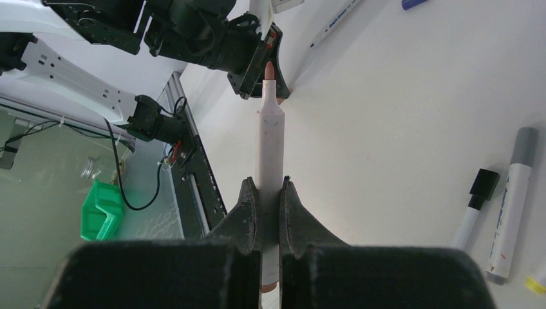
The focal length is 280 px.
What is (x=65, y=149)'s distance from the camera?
894 mm

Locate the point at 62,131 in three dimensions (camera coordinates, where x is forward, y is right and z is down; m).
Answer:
(0.855, -0.664, -0.072)

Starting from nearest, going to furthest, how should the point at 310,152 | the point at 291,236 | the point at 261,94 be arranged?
the point at 291,236
the point at 310,152
the point at 261,94

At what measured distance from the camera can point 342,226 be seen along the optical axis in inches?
12.26

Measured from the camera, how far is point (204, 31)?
28.1 cm

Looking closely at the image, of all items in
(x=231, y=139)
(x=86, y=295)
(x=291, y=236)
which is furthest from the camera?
(x=231, y=139)

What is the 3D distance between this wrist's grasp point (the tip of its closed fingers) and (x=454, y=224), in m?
0.184

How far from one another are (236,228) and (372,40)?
352mm

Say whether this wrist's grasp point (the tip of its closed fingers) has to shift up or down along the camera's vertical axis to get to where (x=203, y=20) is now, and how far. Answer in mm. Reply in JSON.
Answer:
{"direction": "up", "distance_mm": 146}

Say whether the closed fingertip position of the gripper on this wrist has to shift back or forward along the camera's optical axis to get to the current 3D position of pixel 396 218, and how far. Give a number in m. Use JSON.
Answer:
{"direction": "forward", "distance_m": 0.123}

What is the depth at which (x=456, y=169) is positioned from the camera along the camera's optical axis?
248 mm

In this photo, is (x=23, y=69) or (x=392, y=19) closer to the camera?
(x=392, y=19)

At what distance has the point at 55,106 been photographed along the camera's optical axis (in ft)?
2.650

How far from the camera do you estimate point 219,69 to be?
1.152 feet

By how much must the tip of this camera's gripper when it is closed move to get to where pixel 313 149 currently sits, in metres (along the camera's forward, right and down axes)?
(0.227, 0.054, -0.024)

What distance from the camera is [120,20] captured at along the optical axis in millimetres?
267

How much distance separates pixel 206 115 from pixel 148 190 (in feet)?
0.925

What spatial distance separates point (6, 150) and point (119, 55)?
1.476ft

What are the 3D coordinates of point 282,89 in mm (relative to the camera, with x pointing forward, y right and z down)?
(431, 12, -101)

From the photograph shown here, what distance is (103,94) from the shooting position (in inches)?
21.71

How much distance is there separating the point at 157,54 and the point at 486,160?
342 mm

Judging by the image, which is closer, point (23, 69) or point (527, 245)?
point (527, 245)

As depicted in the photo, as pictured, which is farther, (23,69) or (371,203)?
(23,69)

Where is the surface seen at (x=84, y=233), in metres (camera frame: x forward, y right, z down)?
(0.812, -0.566, 0.233)

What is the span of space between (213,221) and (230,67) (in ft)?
0.897

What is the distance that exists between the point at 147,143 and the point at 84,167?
25.4cm

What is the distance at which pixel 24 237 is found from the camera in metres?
1.061
